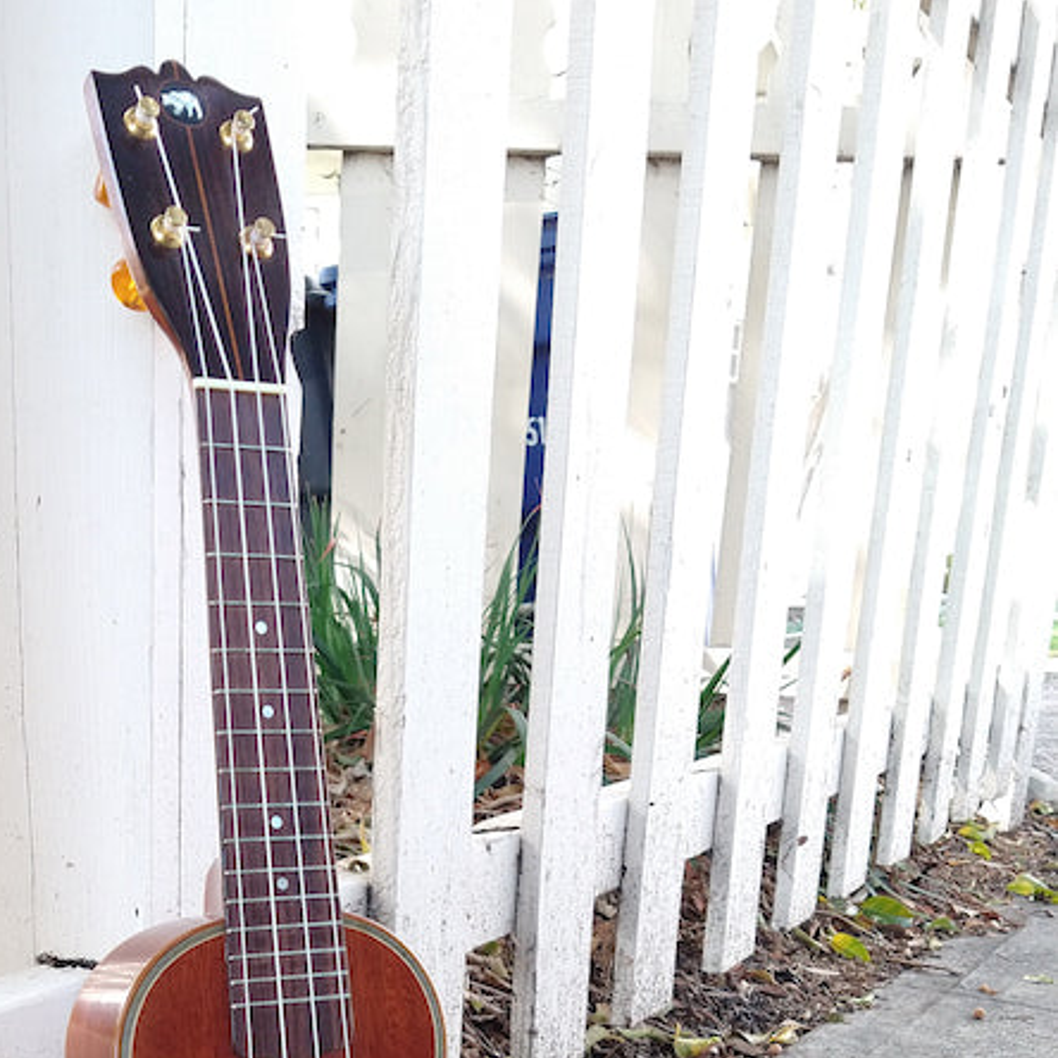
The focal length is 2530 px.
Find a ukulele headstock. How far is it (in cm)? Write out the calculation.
Position in the image: (196, 215)
Endpoints: (146, 67), (253, 382)
Span in the image = √((253 - 146)² + (382 - 67)²) = 333 px
Real span ≈ 13.5 cm
Distance from the camera = focal length · real span / span in the image = 2530 · 13.5 / 333 = 102.6 cm
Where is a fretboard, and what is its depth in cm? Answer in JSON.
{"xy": [268, 737], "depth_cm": 100.8}
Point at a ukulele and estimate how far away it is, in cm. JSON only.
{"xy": [260, 1028], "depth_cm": 95.9}
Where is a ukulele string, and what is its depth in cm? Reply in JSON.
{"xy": [232, 773], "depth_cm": 99.5}
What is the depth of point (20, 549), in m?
1.103
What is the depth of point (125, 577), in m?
1.094
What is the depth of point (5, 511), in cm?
110.1
